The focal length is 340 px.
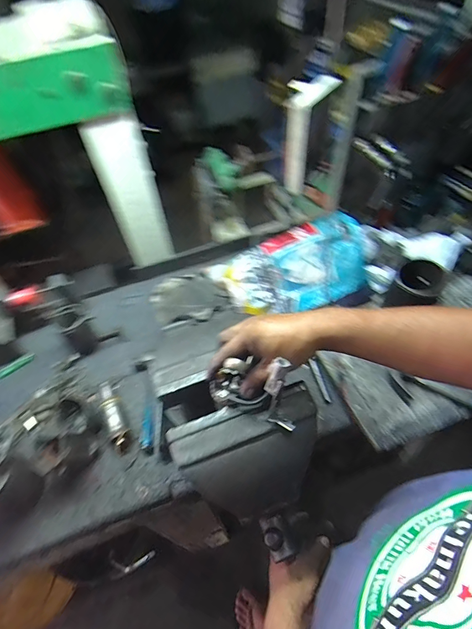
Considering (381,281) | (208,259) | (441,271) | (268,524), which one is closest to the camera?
(268,524)

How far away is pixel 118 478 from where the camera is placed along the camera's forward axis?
67.0 cm

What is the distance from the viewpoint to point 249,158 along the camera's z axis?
1140mm

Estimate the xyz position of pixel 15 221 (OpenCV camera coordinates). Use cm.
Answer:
(-62.7, -26.2, 97.4)

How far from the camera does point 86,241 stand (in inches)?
50.20

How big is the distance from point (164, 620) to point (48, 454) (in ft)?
3.085

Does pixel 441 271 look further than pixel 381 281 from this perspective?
No

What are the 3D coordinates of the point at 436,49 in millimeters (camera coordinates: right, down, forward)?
(327, -432, 582)

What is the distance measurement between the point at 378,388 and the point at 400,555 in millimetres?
426

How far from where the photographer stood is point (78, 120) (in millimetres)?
736

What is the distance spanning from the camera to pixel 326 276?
0.813 metres

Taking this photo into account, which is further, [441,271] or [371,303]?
[371,303]

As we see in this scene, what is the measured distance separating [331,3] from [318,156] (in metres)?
0.900

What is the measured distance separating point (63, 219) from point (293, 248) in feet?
2.846

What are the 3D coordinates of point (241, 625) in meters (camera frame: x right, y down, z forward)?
(0.018, 1.030, 1.106)

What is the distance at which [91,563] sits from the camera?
96.2 cm

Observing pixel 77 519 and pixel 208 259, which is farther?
pixel 208 259

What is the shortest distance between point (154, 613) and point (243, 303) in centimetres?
114.6

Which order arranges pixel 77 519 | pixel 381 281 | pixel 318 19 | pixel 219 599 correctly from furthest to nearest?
pixel 318 19 → pixel 219 599 → pixel 381 281 → pixel 77 519

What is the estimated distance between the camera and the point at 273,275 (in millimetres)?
810

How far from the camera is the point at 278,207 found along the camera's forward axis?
146.5 cm

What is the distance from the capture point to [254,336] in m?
0.420

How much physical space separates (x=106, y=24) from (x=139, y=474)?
956 millimetres
